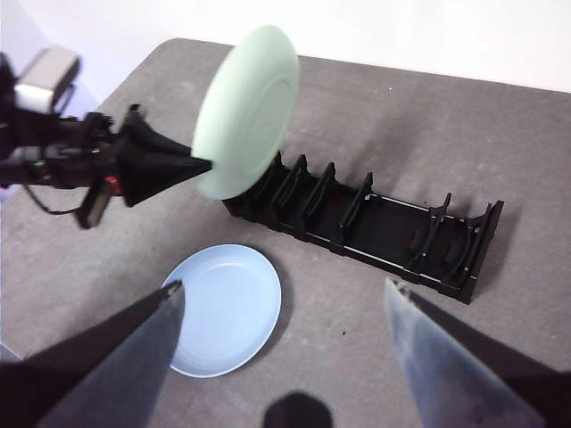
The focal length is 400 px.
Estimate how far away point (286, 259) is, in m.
0.630
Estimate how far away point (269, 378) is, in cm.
53.6
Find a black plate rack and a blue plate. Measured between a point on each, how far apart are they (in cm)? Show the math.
Black plate rack: pixel (421, 244), depth ~ 57.5 cm
Blue plate: pixel (233, 292), depth ~ 61.6 cm
Gap in the image plane ~ 28.5 cm
Depth gap = 61.6 - 57.5 = 4.1 cm
Total distance = sqrt(gap in the image plane**2 + depth gap**2) = sqrt(28.5**2 + 4.1**2) = 28.8 cm
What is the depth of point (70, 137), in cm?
37.8
